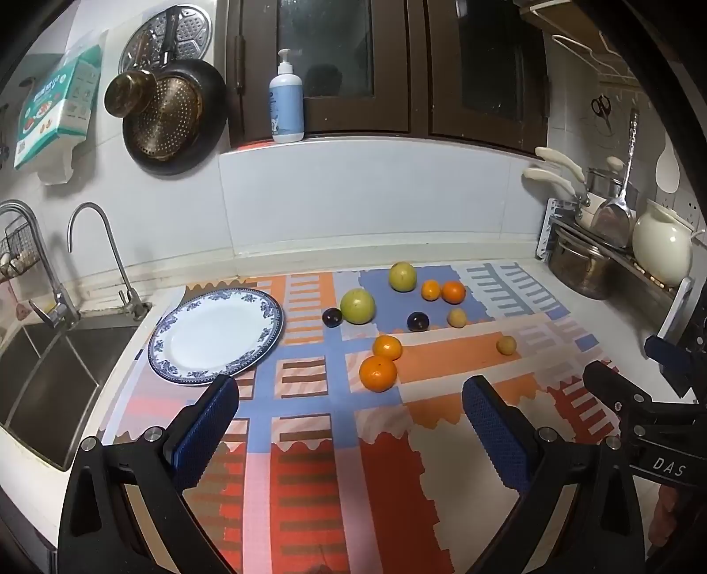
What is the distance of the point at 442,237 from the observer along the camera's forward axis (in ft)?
1.781

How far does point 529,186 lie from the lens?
49.5 centimetres

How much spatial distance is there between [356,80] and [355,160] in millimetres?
190

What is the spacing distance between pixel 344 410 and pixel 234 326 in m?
0.218

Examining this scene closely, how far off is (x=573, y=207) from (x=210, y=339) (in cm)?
83.9

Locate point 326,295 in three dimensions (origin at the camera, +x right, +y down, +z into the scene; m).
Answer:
(-0.040, -0.008, 0.454)

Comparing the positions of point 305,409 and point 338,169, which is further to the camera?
point 338,169

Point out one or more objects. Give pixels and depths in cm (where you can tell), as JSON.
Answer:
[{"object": "soap bottle", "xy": [286, 102], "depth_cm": 36.7}, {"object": "patterned mat", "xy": [309, 442], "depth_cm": 23.6}, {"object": "steel sink", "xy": [49, 375]}]

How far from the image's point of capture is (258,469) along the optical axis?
208mm

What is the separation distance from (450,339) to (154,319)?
1.646 feet

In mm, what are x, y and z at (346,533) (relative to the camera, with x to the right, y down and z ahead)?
(-3, 189, 160)

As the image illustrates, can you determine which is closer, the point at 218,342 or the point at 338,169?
the point at 218,342

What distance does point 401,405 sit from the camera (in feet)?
0.887

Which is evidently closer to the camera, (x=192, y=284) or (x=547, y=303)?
(x=547, y=303)

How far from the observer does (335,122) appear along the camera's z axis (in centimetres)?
45.1

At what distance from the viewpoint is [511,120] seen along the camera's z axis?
0.460 m

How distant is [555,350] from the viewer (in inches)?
12.40

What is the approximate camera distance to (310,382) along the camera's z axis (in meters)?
0.300
